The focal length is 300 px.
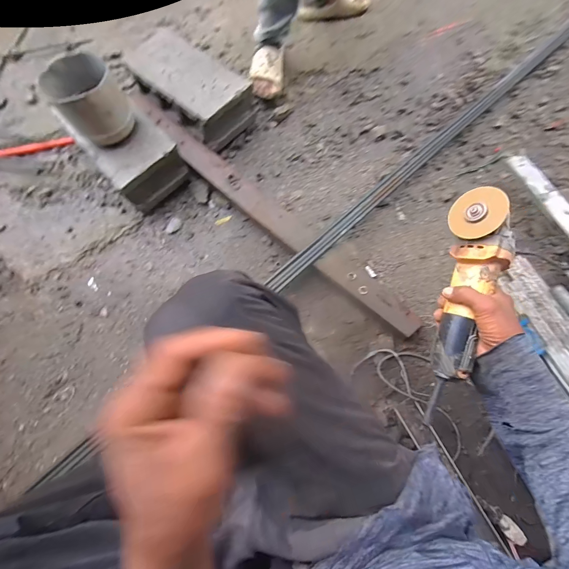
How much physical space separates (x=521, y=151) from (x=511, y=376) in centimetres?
85.6

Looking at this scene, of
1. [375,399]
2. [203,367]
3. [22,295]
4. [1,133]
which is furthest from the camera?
[1,133]

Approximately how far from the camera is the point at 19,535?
315 millimetres

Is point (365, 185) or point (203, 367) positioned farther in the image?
point (365, 185)

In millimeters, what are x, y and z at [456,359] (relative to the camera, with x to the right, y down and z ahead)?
(243, 105, 418)

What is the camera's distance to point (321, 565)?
0.32 metres

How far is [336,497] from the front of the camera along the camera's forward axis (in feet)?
1.04

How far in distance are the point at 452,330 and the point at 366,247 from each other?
45.9cm

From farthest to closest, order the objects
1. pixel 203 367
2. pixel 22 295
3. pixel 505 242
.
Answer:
pixel 22 295, pixel 505 242, pixel 203 367

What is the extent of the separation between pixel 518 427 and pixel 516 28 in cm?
132.7

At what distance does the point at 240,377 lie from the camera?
6.30 inches

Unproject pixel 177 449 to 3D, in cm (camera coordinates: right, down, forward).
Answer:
(-5.6, 8.6, 15.6)

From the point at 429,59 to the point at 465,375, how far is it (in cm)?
109.6

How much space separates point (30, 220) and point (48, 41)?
2.392 feet

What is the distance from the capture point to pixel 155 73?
2.754ft

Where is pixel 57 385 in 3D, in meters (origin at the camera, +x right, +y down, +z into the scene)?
(-0.572, 0.254, 0.749)

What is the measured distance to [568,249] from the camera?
78.7cm

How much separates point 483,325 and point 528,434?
0.14 m

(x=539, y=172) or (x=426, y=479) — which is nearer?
(x=426, y=479)

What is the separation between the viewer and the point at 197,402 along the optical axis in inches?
6.20

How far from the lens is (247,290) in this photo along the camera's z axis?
0.30 meters

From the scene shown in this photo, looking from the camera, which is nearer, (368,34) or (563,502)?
(563,502)

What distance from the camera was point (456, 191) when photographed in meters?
0.89
